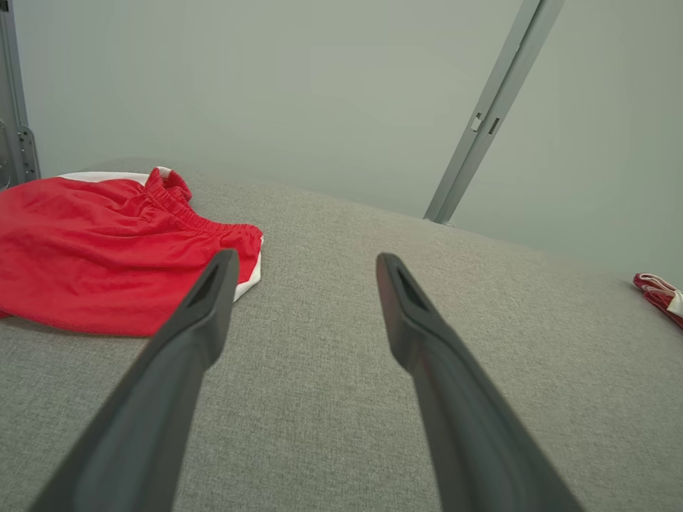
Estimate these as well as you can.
Distance to the spot at (466,46) exceeds distance to the spot at (114,290) by how much? Measure in cm. Answer in a sentence.
The range offset of the spot at (466,46) beyond the spot at (114,290) is 40.1 cm.
Between the shorts at (82,256) and the spot at (573,84), how much farther out is the latter? Measure in cm. Answer in a sentence.
The distance from the camera to the spot at (573,84) minus the distance to the shorts at (82,256) comes out to 41.9 cm.
which is nearer, the spot at (308,313) or the spot at (194,117)
Answer in a sentence.
In this photo, of the spot at (308,313) and the spot at (194,117), the one closer to the camera is the spot at (308,313).
Is the separation between the spot at (641,64) and the camera under 89 cm?
Yes
How far does the spot at (550,394) lie from the point of view of this shot? Measure in cm. Answer in a sentence.
The spot at (550,394) has a depth from the camera of 28.5 cm.
Tell me how far it is between the shorts at (82,256) and the spot at (641,64). Measure in cm. Answer in a sentence.
The real-world distance between the shorts at (82,256) and the spot at (641,64) is approximately 87.7 cm.
